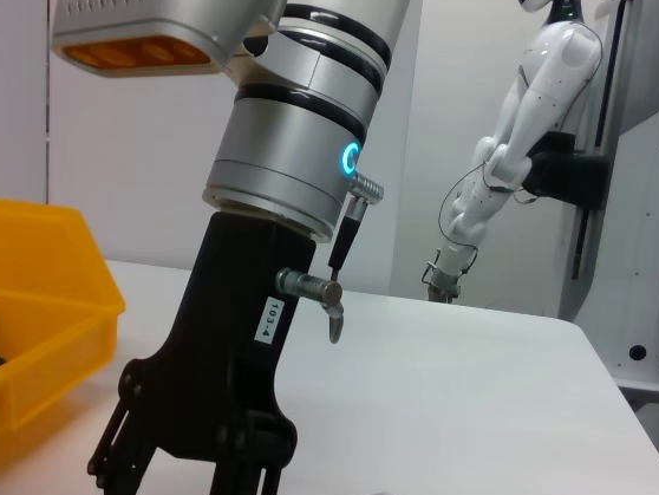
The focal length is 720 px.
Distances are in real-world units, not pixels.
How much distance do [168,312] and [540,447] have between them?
1.169 ft

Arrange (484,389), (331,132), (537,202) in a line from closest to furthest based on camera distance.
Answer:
(331,132), (484,389), (537,202)

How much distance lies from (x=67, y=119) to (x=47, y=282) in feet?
1.273

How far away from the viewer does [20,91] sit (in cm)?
75.8

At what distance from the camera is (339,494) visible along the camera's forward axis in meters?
0.391

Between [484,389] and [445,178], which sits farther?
[445,178]

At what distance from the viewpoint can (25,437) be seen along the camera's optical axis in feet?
1.377

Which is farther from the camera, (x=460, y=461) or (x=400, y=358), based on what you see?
(x=400, y=358)

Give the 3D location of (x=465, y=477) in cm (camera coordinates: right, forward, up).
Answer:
(7.9, 42.0, -13.4)

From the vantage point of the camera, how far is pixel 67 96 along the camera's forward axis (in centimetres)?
80.0

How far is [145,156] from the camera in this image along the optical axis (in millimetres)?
806

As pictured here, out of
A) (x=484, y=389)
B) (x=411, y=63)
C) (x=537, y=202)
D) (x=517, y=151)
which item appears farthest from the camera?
(x=537, y=202)

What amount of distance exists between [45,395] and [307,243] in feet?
0.654

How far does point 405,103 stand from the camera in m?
0.762

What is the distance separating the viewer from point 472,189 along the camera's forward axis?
192.6 cm

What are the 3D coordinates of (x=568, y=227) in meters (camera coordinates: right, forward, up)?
(0.666, 2.029, 0.056)

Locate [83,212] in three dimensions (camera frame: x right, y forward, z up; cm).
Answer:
(-28.4, 82.8, 4.1)

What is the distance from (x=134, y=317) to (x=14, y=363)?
279 mm

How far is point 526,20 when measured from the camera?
2501mm

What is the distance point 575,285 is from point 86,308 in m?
1.746

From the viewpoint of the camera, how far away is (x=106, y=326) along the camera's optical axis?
455 mm

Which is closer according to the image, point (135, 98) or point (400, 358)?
point (400, 358)

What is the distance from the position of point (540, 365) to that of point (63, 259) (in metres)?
0.391
